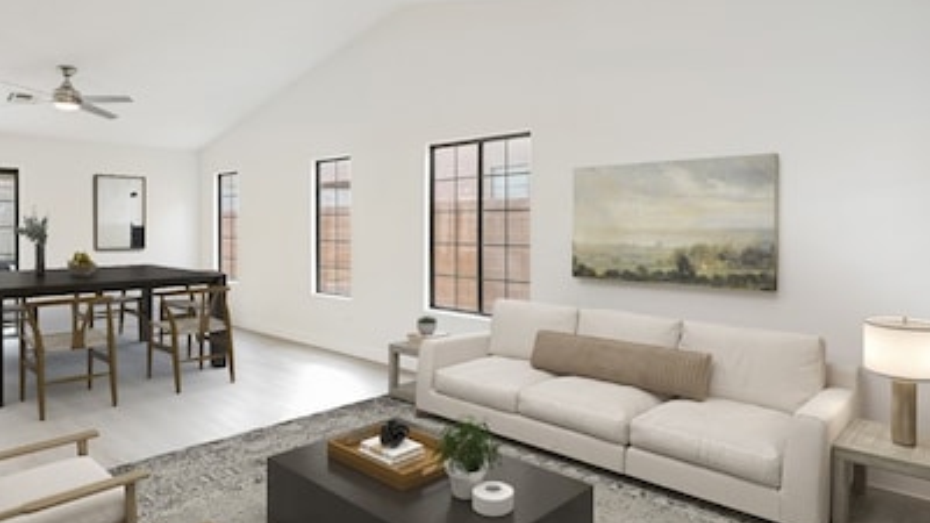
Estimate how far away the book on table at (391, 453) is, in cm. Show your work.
Opposite edges: (357, 449), (425, 451)
True span ≈ 29.8 cm
Span in the image = √((425 - 357)² + (451 - 449)²) = 68 px
Focal length ≈ 610 px
Distance = focal length · true span / span in the image = 610 · 29.8 / 68 = 267.3 cm
